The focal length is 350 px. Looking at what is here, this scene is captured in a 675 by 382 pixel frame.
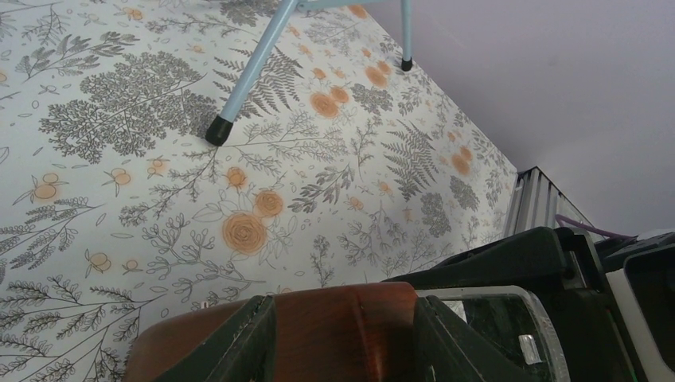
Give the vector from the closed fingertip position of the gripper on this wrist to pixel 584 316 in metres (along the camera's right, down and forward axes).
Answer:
(0.102, 0.019, 0.048)

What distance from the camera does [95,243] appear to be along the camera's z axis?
23.8 cm

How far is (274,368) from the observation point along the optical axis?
0.10 m

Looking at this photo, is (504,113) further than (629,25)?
Yes

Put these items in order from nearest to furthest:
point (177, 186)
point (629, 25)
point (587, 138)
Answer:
point (177, 186)
point (629, 25)
point (587, 138)

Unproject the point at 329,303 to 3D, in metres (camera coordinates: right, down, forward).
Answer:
(-0.003, 0.033, 0.101)

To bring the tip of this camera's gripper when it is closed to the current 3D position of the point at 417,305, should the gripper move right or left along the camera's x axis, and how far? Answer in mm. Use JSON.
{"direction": "right", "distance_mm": 19}

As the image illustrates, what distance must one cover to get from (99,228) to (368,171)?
28.2cm

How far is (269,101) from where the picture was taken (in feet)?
1.30

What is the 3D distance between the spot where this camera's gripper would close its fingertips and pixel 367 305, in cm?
0.7

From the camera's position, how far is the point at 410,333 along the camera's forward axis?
96 millimetres

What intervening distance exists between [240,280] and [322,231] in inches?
3.85

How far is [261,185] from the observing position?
335mm

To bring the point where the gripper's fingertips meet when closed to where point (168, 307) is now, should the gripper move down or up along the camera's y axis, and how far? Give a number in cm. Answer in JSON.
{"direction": "down", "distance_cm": 4.9}

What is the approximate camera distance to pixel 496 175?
0.61 metres

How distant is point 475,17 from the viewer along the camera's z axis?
61.6 cm

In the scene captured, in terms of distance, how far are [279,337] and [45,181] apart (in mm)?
236

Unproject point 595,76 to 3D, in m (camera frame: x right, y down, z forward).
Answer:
(0.437, -0.194, 0.581)

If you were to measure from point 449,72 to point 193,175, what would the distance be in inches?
22.27

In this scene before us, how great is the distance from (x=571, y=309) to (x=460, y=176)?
1.342 feet

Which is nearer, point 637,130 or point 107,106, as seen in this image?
point 107,106

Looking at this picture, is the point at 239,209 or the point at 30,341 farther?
the point at 239,209

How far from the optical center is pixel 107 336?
217 mm

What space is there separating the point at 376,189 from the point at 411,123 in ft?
0.56

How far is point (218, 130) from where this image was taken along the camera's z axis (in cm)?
31.5

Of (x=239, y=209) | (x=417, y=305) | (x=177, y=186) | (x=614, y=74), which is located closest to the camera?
(x=417, y=305)

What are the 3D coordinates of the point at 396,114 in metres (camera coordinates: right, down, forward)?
(0.087, -0.116, 0.527)
